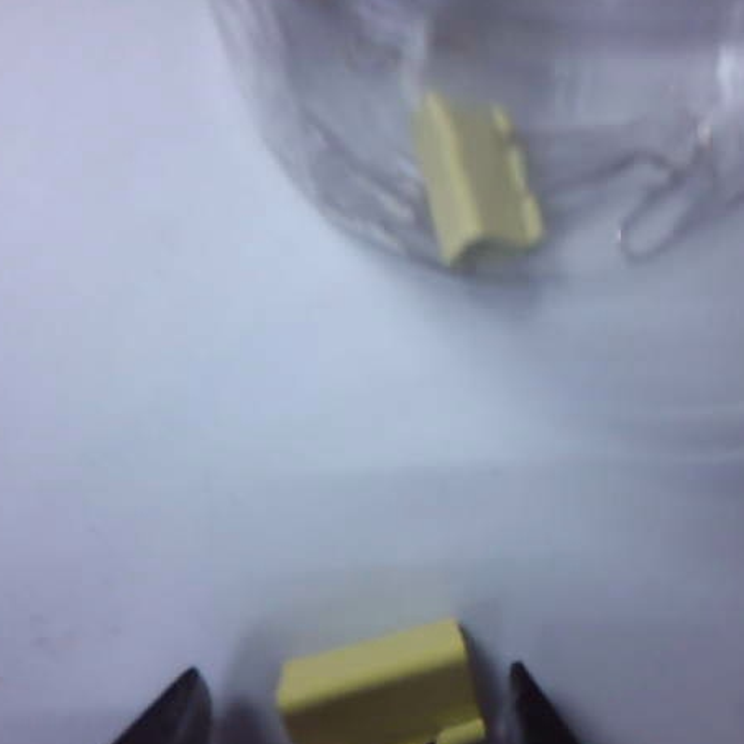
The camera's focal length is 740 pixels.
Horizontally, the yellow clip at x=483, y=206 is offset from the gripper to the right.
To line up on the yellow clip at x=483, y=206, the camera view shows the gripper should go up.
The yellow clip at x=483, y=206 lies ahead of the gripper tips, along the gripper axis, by 5 cm.
